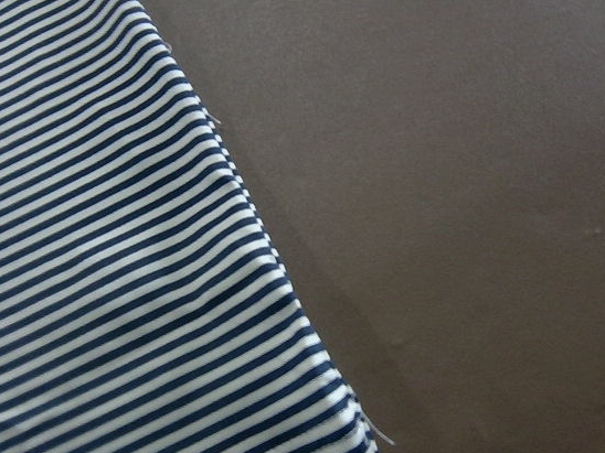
**From the camera, how far is the spot at (x=453, y=200)? Tell me briefly.**
Depth: 179 mm.

**Determine the distance from the spot at (x=520, y=120) to the spot at (x=343, y=324). Tell me briefly.**
approx 96 mm

**What's the depth of the spot at (x=343, y=324) in this frame? Answer in a sentence.**
It's about 171 mm away.

**In terms of distance from the camera, does the spot at (x=269, y=430) exceed the spot at (x=35, y=263)? (yes/no)**
No.

**Depth to the spot at (x=278, y=32), please. Answer in a sentence.**
I'd say 206 mm.

**please estimate depth for the spot at (x=520, y=120)
Answer in a sentence.**
It's 184 mm away.

**Estimate the camera's range to the spot at (x=467, y=213). Answer in a sentence.**
The spot at (x=467, y=213) sits about 177 mm away.

**I'd like to know the distance between the spot at (x=278, y=32) and the spot at (x=467, y=213). Tell me briefly.**
~103 mm

